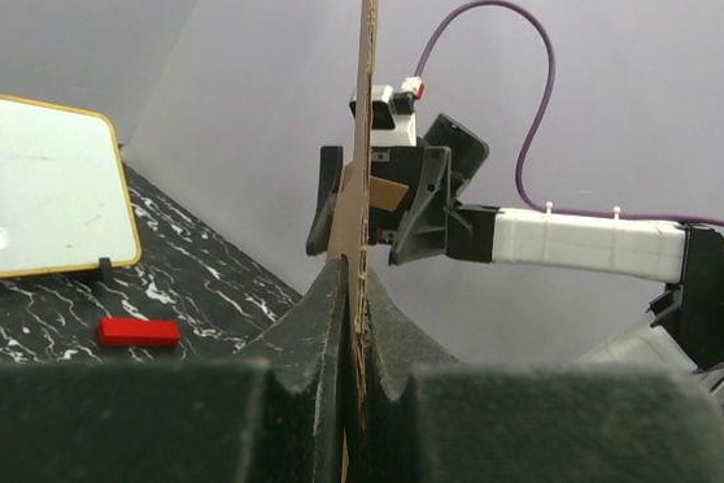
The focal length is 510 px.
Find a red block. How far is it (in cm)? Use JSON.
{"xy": [117, 331], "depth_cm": 54.6}
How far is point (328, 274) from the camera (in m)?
0.132
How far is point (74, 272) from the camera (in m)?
0.608
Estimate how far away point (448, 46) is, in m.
0.788
